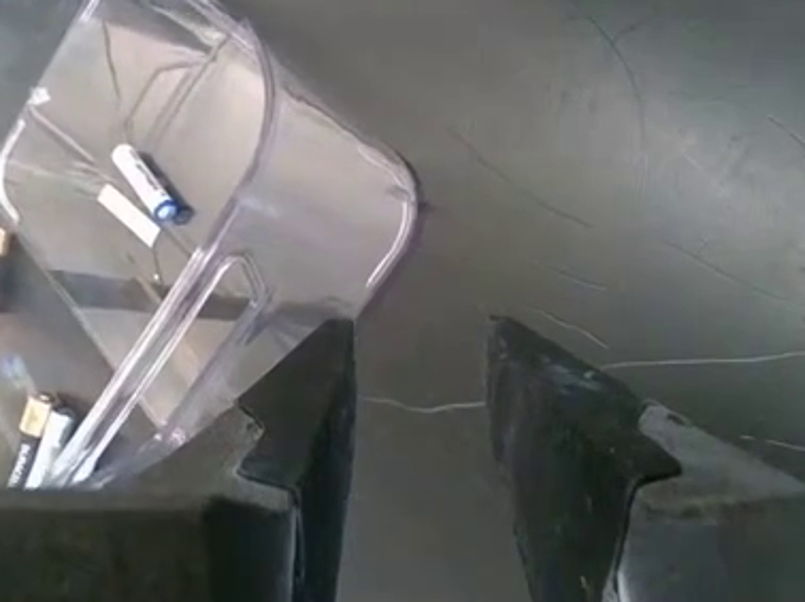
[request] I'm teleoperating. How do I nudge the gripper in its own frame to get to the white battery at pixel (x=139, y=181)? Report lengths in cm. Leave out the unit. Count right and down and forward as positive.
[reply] -10.2, 2.8, 19.4
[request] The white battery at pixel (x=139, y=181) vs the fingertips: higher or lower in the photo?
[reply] higher
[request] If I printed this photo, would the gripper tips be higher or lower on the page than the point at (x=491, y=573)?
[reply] higher
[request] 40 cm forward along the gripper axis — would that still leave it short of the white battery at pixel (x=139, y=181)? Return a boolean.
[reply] false
